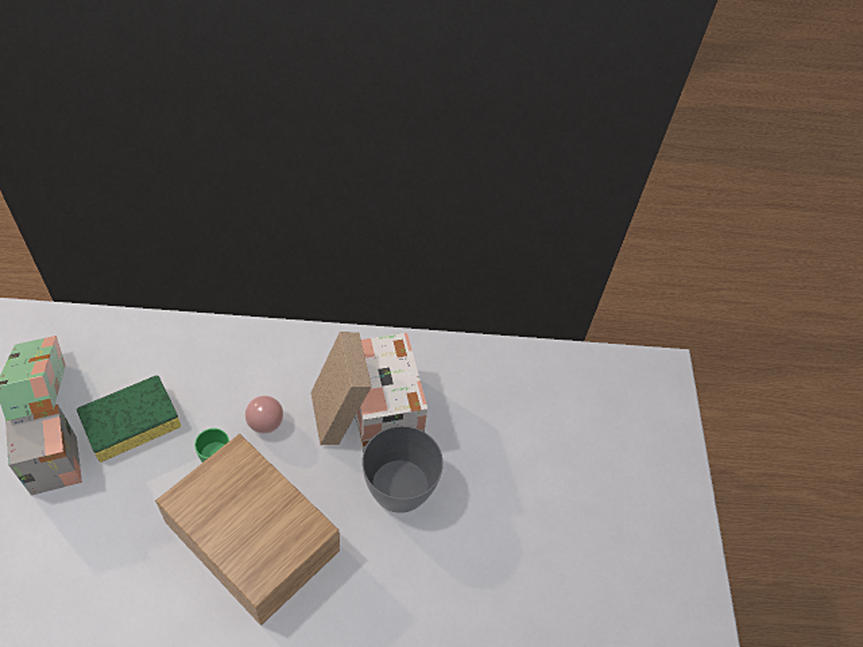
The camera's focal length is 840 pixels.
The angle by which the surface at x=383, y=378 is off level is 0°.
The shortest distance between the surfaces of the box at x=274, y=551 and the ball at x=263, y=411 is 2.5 centimeters.
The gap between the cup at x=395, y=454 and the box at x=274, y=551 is 5.1 centimeters.
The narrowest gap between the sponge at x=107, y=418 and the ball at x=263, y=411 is 6.8 centimeters.
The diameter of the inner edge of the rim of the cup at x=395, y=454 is 7.7 centimeters.
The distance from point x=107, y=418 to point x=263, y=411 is 15.9 centimeters.
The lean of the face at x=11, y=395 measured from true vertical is 36°.
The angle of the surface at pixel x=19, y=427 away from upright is 90°.
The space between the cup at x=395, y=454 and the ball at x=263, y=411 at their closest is 10.3 centimeters.
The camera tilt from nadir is 36°.
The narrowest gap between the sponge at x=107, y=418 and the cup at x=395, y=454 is 20.2 centimeters.
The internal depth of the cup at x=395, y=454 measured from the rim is 5.5 centimeters.
